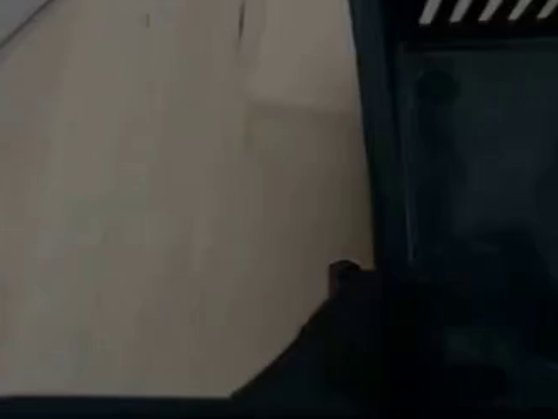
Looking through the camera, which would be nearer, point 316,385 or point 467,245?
point 316,385

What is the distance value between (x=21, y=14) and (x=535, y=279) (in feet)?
0.45

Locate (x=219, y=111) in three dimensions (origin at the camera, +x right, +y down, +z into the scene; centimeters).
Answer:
(-1.4, -2.3, 13.2)

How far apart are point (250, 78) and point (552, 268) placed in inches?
3.37

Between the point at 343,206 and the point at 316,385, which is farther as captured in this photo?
the point at 343,206

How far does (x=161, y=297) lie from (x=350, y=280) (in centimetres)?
5.6

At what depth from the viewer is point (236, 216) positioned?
13.1cm

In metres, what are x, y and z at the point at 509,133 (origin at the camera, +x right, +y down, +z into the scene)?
(0.056, -0.019, 0.128)

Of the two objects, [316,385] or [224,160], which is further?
[224,160]

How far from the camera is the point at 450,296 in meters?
0.13

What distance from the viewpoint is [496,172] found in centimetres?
12.8

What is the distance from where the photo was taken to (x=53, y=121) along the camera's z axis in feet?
0.44

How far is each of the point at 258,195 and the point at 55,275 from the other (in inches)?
2.03

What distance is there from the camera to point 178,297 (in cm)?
13.3

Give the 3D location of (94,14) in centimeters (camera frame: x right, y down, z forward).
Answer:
(-4.3, -4.6, 13.4)

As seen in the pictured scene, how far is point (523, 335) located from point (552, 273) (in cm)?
1.6

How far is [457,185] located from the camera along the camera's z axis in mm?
129

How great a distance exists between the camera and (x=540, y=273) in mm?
126

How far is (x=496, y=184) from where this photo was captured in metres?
0.13

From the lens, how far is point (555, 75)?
12.7cm

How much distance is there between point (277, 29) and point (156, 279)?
2.59 inches
